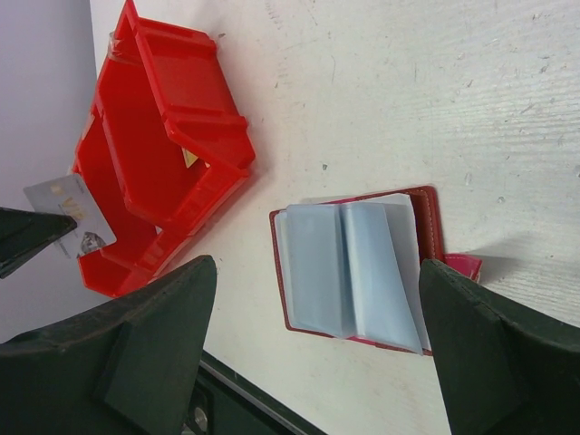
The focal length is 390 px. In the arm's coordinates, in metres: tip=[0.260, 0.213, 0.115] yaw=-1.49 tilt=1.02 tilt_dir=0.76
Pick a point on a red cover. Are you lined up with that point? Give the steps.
Red cover: at (421, 194)
Spot straight below the gripper: (456, 228)
Gap right in the picture ≈ -0.023 m
Gap up in the picture ≈ 0.019 m
Picture right, in the arm's axes = (cos(yaw), sin(yaw)) = (cos(-1.49), sin(-1.49)) = (0.081, -0.997)
Picture up, in the arm's axes = (-sin(yaw), cos(yaw)) = (0.997, 0.081)
Move = gap right * picture right + gap up * picture up = -0.023 * (0.081, -0.997) + 0.019 * (0.997, 0.081) = (0.017, 0.024) m
New position = tip + move = (0.260, 0.213) + (0.017, 0.024) = (0.277, 0.237) m
Length of the move = sqrt(0.017^2 + 0.024^2) = 0.029 m
Lined up (within 0.02 m)? 0.029 >= 0.02, so no
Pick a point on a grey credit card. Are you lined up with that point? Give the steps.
Grey credit card: at (59, 197)
Spot straight below the gripper: (456, 228)
Gap right in the picture ≈ -0.375 m
Gap up in the picture ≈ 0.000 m
Picture right, in the arm's axes = (cos(yaw), sin(yaw)) = (cos(-1.49), sin(-1.49)) = (0.081, -0.997)
Picture up, in the arm's axes = (-sin(yaw), cos(yaw)) = (0.997, 0.081)
Move = gap right * picture right + gap up * picture up = -0.375 * (0.081, -0.997) + 0.000 * (0.997, 0.081) = (-0.030, 0.374) m
New position = tip + move = (0.260, 0.213) + (-0.030, 0.374) = (0.230, 0.587) m
Length of the move = sqrt((-0.030)^2 + 0.374^2) = 0.375 m
Lined up (within 0.02 m)? 0.375 >= 0.02, so no
